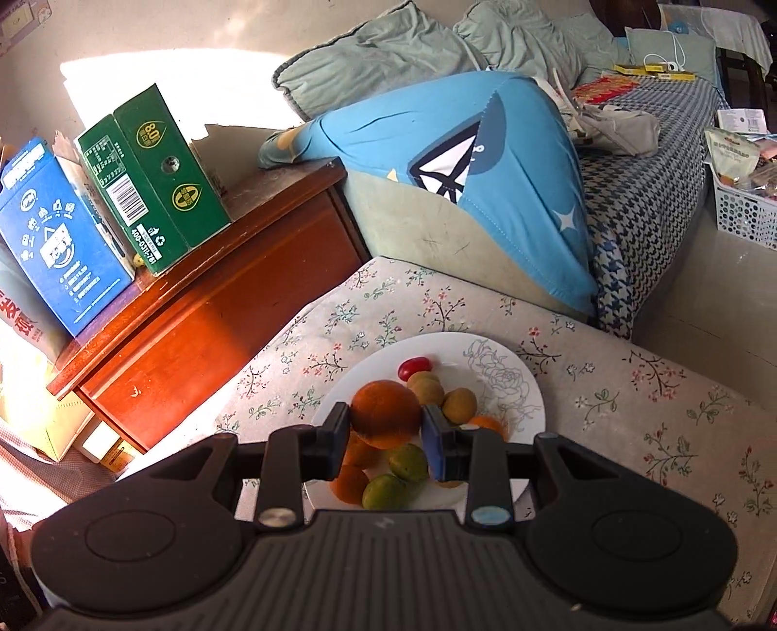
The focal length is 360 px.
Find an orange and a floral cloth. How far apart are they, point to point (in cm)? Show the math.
Orange: pixel (384, 410), depth ≈ 13.2 cm
Floral cloth: pixel (619, 399), depth ≈ 22.8 cm
Difference across the image ≈ 18.0 cm
Depth difference = 22.8 - 13.2 = 9.6 cm
Distance = sqrt(difference across the image^2 + depth difference^2) = sqrt(18.0^2 + 9.6^2) = 20.4 cm
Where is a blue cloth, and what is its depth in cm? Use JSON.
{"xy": [484, 141], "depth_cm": 25.1}
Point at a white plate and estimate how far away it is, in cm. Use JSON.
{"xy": [465, 360], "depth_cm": 31.2}
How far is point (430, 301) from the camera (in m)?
0.399
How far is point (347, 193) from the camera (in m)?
0.485
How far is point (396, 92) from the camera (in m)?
0.307
